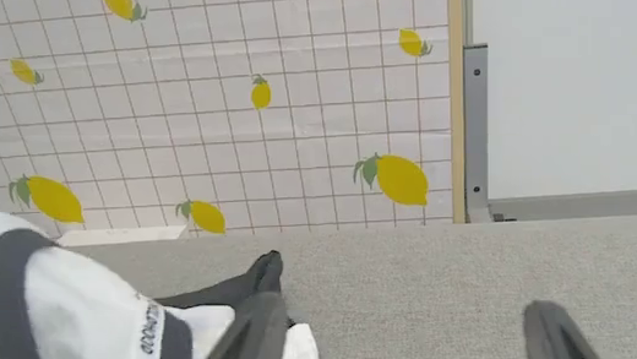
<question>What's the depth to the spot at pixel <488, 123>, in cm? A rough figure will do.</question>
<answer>111 centimeters</answer>
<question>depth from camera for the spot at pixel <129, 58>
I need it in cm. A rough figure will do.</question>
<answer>96 centimeters</answer>
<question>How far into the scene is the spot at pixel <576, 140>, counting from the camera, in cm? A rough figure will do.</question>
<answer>110 centimeters</answer>
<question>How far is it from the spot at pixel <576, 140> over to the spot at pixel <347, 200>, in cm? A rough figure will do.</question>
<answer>45 centimeters</answer>
